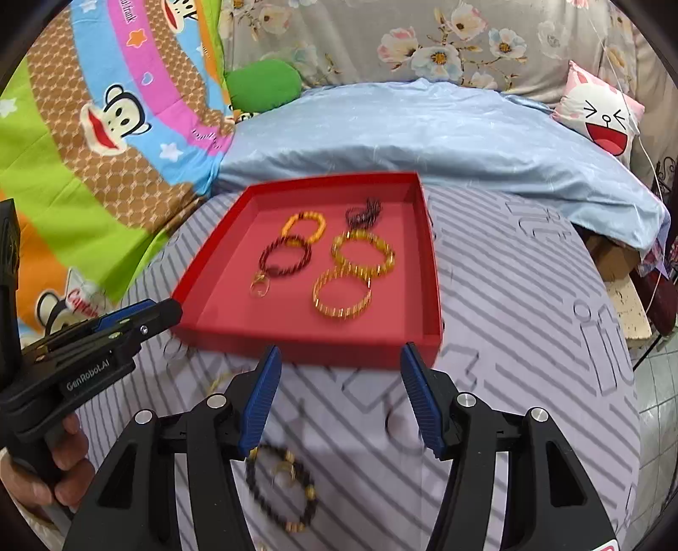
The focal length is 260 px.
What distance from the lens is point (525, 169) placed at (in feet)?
1.195

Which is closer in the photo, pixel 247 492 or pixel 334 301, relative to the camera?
pixel 247 492

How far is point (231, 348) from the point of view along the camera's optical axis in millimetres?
209

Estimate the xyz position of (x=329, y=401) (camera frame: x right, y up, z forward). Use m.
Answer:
(-0.008, -0.089, 0.189)

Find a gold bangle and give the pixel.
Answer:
(340, 297)

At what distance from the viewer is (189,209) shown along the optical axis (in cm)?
46.6

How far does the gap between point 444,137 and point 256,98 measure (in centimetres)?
82.2

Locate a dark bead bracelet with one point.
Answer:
(282, 491)

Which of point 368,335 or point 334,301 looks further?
point 334,301

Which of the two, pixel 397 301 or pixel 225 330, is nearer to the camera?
pixel 225 330

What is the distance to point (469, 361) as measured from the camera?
188 millimetres

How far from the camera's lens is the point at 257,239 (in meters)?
0.340

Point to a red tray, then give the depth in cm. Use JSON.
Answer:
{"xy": [237, 288], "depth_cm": 28.4}

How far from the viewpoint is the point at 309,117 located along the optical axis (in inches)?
25.63

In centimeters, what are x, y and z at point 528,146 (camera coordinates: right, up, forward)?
(40.9, 30.2, 40.1)

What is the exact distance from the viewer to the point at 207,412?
0.068m

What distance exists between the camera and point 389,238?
0.298 meters

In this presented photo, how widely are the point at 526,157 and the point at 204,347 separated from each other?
1.944ft

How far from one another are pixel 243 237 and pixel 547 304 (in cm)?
38.3

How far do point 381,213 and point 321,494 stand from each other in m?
0.315

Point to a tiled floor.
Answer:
(653, 403)
